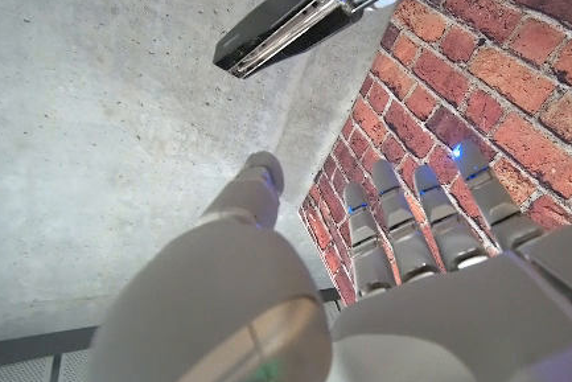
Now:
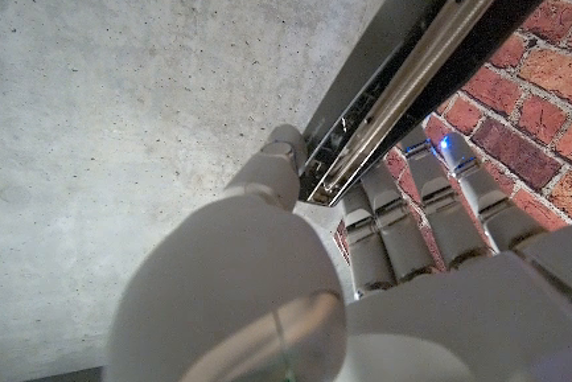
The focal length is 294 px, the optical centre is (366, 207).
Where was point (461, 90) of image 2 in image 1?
[421, 79]
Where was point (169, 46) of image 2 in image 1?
[133, 7]
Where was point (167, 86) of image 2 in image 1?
[129, 47]
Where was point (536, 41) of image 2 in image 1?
[485, 41]
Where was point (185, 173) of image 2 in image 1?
[147, 138]
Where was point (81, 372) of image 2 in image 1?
[29, 338]
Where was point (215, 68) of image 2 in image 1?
[182, 33]
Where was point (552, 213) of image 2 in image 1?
hidden
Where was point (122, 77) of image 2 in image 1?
[80, 33]
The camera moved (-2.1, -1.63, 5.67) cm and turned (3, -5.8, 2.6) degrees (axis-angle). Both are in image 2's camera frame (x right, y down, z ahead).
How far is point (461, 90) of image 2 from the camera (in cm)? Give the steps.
Same point in image 1: (421, 79)
Lens distortion: small, but non-square pixels can throw off triangulation
Depth ≈ 67.5 cm
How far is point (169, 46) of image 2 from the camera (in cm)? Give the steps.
Same point in image 1: (133, 7)
Lens distortion: small, but non-square pixels can throw off triangulation
Depth ≈ 61.2 cm
